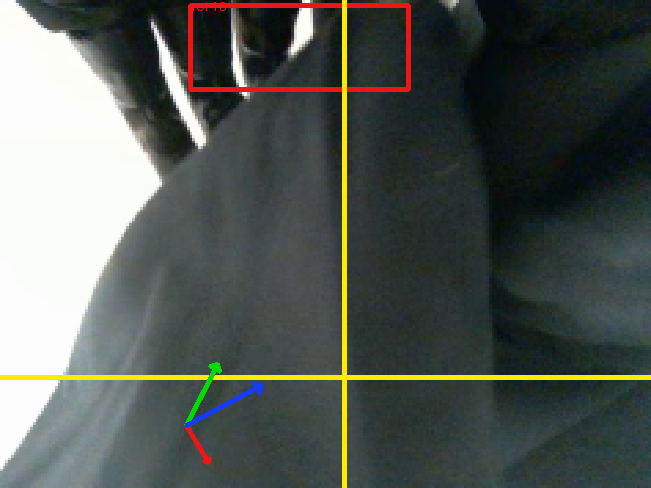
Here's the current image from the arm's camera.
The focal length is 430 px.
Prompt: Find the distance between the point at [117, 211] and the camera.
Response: 60.3cm

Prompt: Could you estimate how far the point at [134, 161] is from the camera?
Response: 66.5cm

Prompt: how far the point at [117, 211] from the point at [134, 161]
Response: 10.4cm

